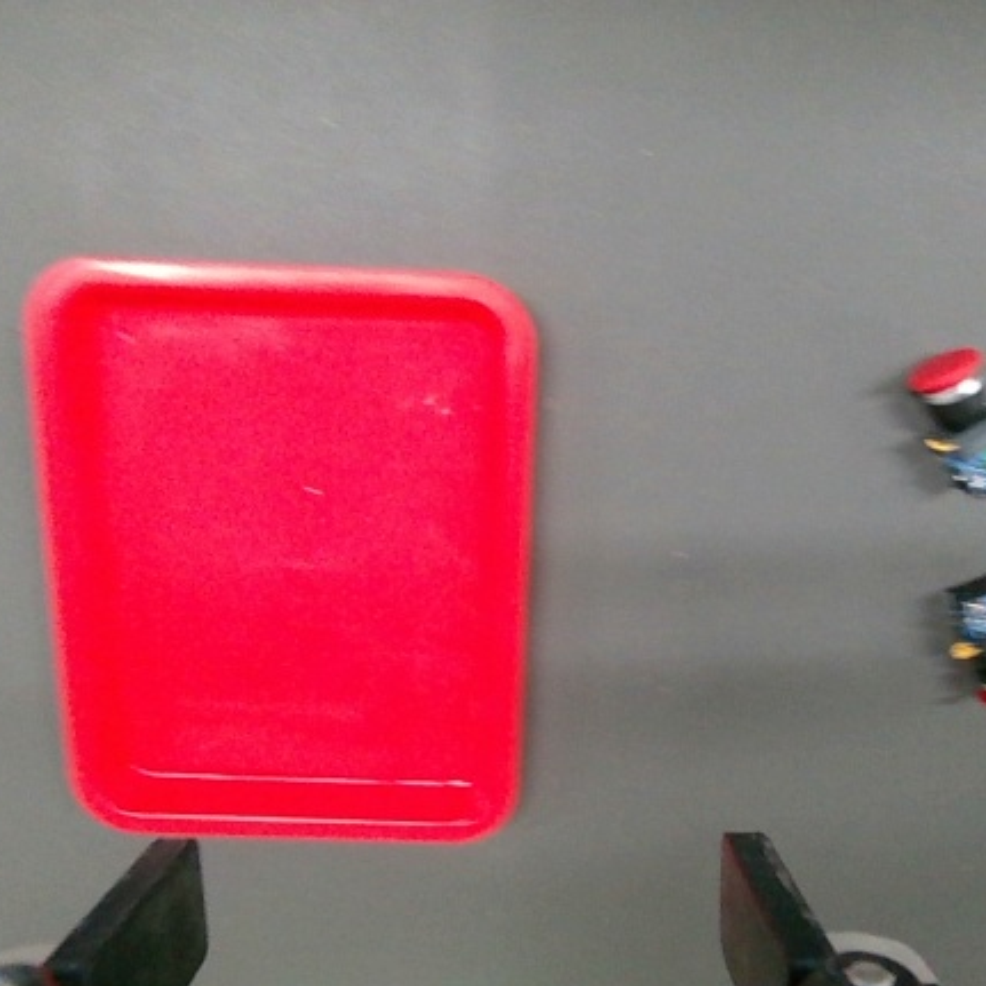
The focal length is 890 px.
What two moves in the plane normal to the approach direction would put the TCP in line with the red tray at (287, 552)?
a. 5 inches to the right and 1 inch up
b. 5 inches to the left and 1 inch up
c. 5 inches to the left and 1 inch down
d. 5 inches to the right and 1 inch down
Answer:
b
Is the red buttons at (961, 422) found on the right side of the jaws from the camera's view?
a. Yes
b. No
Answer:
a
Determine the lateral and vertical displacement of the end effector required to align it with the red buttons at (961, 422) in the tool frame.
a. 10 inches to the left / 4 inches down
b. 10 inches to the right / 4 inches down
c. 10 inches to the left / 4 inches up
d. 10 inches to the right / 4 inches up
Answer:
d
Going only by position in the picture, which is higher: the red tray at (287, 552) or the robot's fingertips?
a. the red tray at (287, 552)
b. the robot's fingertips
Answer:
a
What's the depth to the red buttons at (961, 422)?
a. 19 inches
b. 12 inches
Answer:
a
